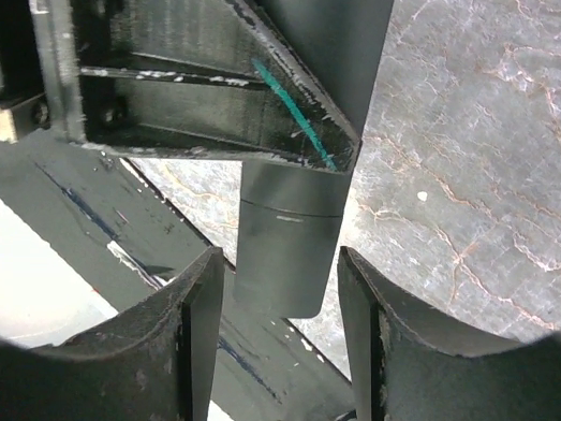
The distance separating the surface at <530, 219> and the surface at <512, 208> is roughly 1.5 cm.
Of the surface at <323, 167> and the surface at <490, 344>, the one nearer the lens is the surface at <490, 344>.
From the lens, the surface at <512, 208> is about 29.3 cm away.
